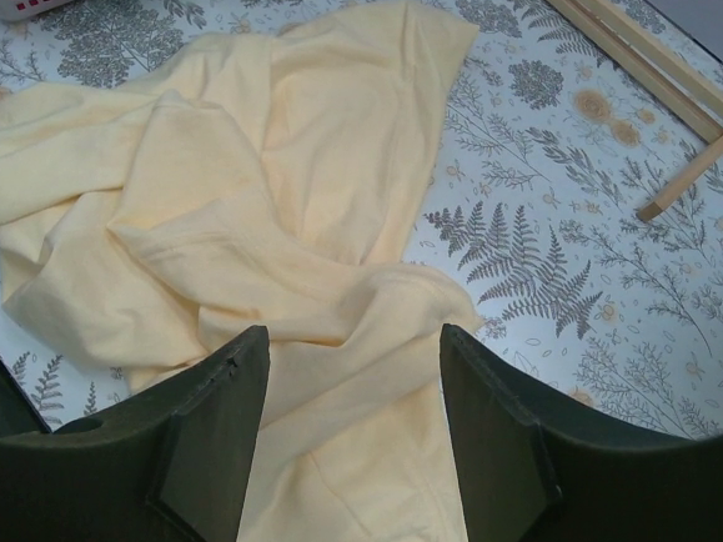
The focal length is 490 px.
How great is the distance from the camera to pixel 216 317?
0.943 feet

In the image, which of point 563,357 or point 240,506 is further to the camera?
point 563,357

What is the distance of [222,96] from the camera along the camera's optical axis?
1.176ft

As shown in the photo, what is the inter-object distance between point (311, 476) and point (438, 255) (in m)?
0.195

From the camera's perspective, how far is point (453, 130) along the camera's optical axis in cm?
43.8

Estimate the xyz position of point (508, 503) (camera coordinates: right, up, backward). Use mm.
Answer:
(25, -39, -82)

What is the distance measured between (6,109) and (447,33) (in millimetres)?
352

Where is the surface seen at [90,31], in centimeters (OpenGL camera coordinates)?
(-23.1, 20.4, -41.3)

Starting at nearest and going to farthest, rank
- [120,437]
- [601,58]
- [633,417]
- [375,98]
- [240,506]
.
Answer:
[120,437]
[240,506]
[633,417]
[375,98]
[601,58]

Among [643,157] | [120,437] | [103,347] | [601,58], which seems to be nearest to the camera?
[120,437]

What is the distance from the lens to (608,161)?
45.5 cm

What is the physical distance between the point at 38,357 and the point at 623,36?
0.580 metres

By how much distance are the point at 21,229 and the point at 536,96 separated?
43.8 cm

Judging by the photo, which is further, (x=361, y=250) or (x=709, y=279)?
(x=709, y=279)

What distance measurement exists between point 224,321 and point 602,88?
43.7 cm

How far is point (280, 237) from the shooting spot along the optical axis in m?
0.320

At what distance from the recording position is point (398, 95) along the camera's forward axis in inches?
16.63

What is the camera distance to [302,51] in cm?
39.6

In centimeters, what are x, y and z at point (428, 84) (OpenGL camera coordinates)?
(5.8, 16.2, -42.6)

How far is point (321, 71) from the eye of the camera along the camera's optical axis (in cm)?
40.8

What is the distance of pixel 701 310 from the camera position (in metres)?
0.411

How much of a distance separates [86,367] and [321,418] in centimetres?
16.7

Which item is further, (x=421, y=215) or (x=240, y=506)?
(x=421, y=215)
